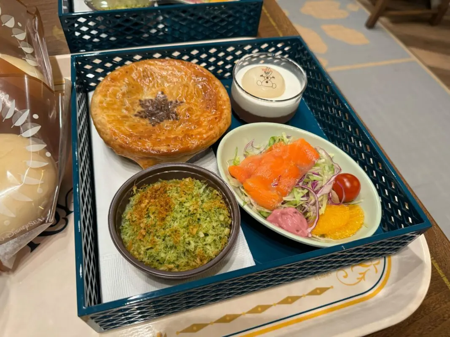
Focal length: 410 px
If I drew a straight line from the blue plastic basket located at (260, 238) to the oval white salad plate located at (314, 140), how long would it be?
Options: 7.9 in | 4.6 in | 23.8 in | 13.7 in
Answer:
4.6 in
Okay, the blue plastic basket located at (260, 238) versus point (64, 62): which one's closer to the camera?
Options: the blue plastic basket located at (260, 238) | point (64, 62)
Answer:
the blue plastic basket located at (260, 238)
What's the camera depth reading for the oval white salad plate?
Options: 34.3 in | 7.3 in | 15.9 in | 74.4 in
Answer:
15.9 in
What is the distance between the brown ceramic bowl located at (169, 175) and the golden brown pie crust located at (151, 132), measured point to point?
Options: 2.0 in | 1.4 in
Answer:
2.0 in
